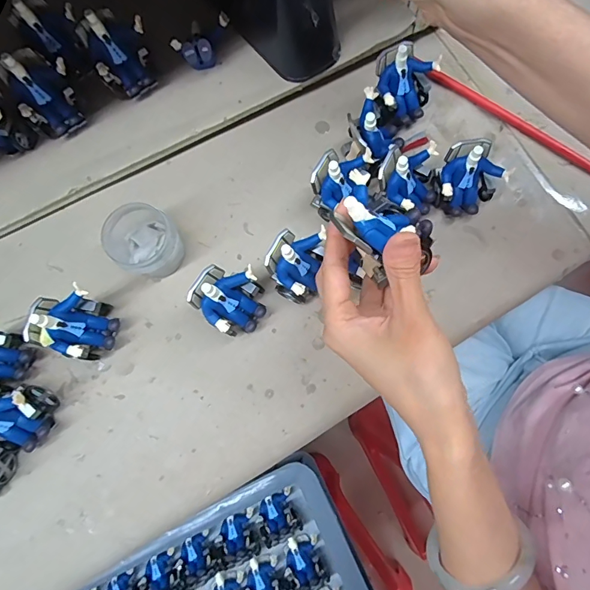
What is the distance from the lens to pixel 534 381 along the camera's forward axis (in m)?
0.391

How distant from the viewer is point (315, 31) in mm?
335

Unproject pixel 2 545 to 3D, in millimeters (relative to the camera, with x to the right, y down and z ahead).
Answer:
(-226, 195, 338)

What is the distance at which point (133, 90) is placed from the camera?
1.225ft

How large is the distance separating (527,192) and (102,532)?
1.486 ft

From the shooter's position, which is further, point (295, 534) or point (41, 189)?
point (295, 534)

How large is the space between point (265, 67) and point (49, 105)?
0.611 ft

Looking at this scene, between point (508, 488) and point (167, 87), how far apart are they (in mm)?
473

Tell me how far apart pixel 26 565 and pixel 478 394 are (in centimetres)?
44.5

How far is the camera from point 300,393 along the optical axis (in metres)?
0.344

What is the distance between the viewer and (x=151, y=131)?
1.241 ft

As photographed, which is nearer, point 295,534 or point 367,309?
point 367,309

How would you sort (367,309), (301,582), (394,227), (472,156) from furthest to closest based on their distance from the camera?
(301,582), (472,156), (367,309), (394,227)

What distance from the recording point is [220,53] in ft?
1.293

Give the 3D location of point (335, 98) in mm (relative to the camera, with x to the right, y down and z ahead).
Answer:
(39, -186, 394)

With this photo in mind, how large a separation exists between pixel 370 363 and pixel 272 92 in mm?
270

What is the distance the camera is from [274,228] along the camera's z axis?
0.374 m

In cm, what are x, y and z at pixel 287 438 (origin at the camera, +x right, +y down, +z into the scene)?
(-0.5, 11.5, 33.8)

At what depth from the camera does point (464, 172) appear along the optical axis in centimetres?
32.6

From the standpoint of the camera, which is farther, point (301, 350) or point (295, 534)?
point (295, 534)

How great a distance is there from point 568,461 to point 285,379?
0.212m

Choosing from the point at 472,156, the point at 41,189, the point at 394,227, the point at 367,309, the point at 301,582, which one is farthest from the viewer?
the point at 301,582

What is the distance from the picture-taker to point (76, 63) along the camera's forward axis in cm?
38.5
